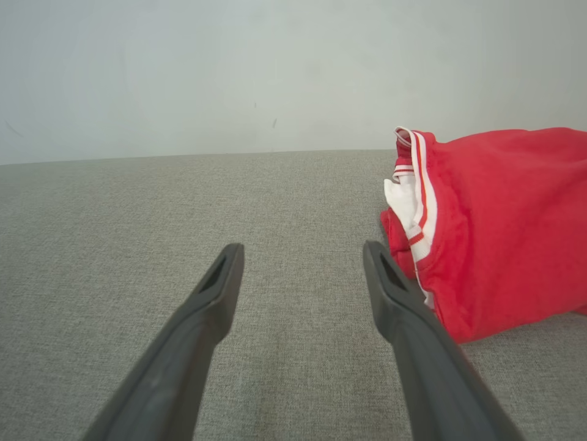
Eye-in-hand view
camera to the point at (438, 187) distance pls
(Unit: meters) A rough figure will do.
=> approximately 0.21 m
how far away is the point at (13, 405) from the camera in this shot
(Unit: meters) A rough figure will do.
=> approximately 0.15 m
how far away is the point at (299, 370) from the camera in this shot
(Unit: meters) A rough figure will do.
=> approximately 0.16 m
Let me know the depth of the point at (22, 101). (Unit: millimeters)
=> approximately 622 mm
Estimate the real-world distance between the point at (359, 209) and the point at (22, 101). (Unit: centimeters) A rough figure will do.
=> approximately 72 cm
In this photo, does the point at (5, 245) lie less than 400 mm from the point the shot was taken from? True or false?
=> true
